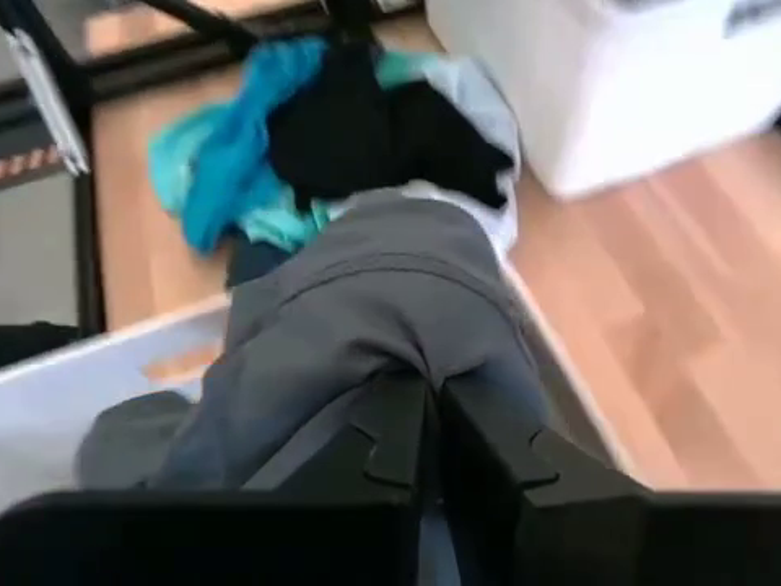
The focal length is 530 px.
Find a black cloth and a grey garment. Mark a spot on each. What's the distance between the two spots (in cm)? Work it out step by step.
Black cloth: at (366, 137), depth ≈ 49.2 cm
Grey garment: at (391, 298), depth ≈ 10.0 cm
Gap across the image ≈ 14.7 cm
Depth gap = 49.2 - 10.0 = 39.2 cm
Straight-line distance = √(gap across the image² + depth gap²) = √(14.7² + 39.2²) = 41.9 cm
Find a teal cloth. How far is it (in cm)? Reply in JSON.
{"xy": [272, 222], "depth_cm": 49.7}
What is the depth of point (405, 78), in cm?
52.9
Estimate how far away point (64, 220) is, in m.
0.584
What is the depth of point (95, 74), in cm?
67.6
